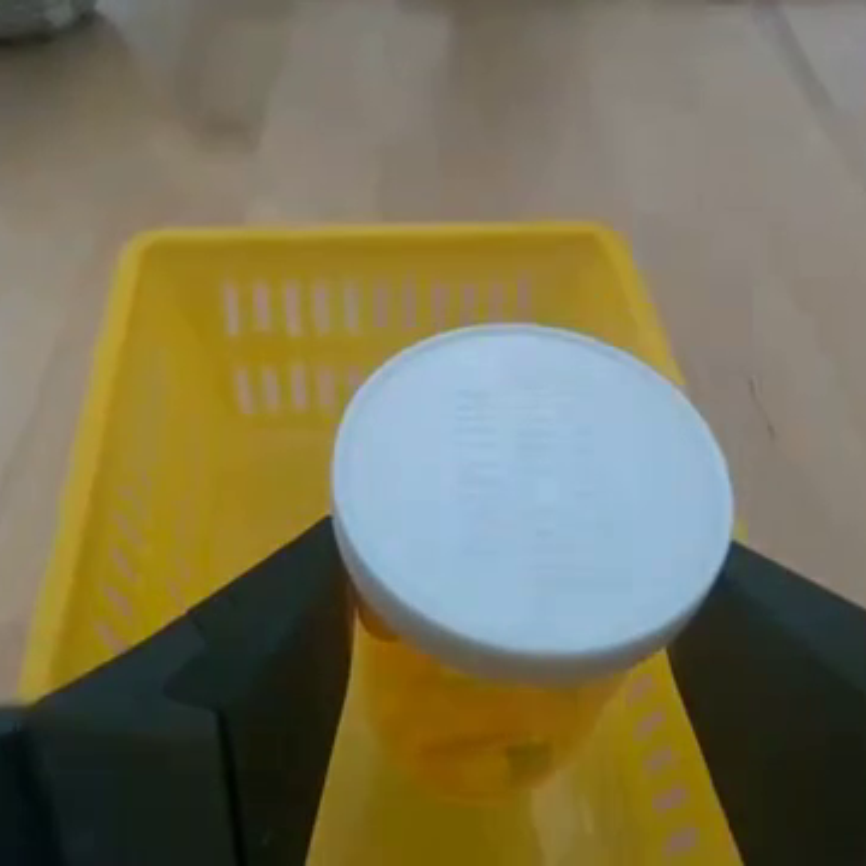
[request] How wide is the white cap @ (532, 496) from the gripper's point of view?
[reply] approx. 4.2 cm
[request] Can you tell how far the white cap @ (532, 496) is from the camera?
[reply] approx. 8.2 cm
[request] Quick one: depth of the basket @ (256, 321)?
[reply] approx. 18.4 cm
